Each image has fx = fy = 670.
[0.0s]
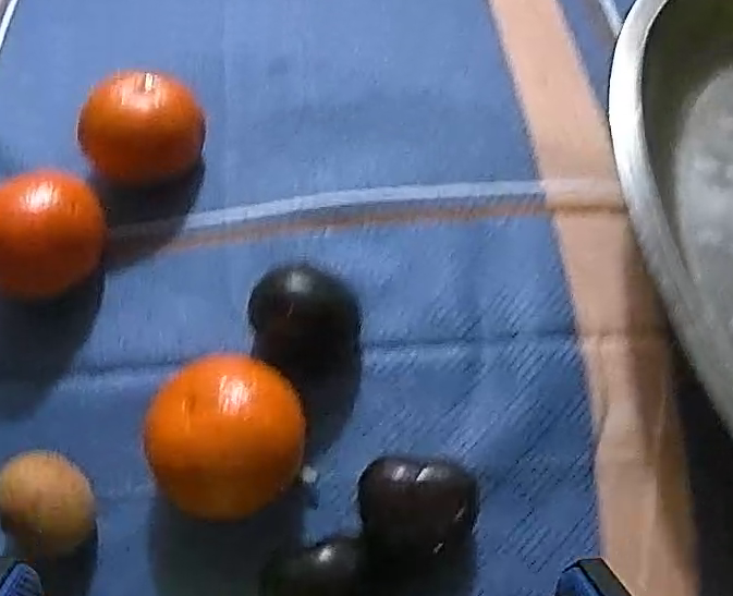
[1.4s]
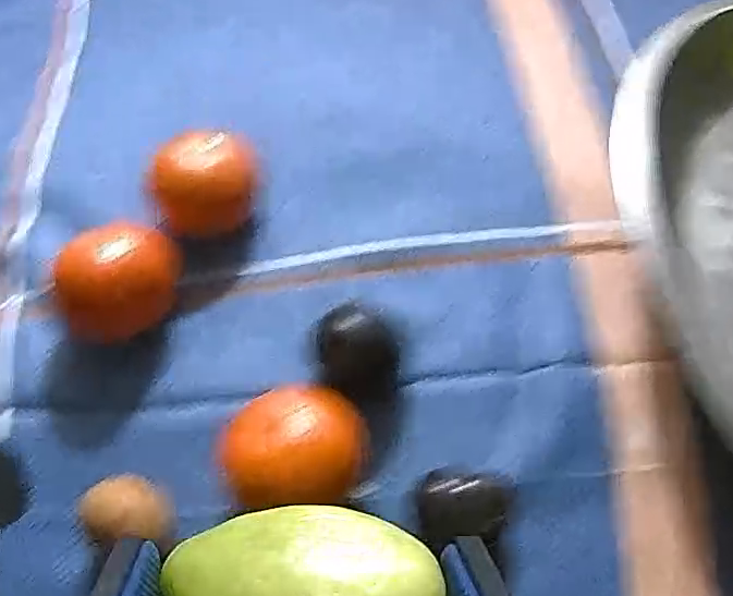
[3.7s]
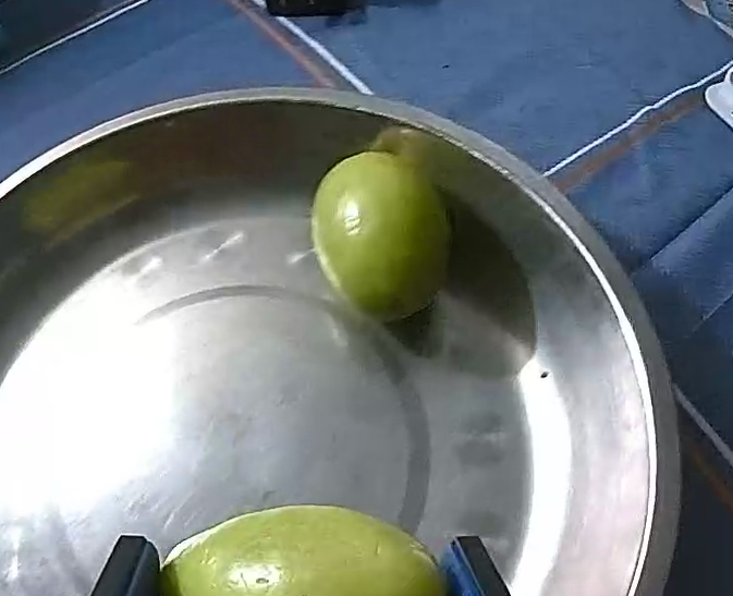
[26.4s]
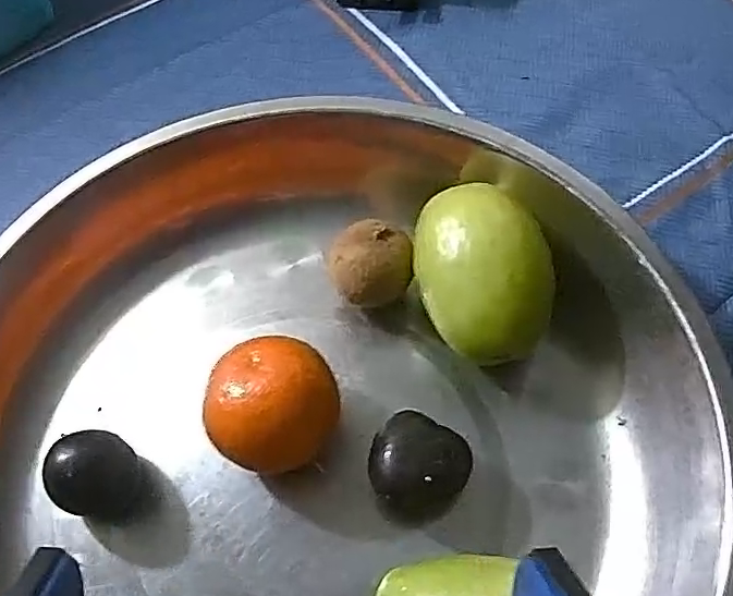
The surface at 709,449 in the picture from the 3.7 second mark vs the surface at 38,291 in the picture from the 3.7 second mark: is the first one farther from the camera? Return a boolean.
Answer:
false
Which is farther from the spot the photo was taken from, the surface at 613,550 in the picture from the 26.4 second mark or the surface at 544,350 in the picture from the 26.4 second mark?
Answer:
the surface at 544,350 in the picture from the 26.4 second mark
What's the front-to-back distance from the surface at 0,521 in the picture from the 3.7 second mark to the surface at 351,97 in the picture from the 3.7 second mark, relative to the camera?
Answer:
41 mm
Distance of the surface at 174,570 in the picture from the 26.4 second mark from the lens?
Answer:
171 mm
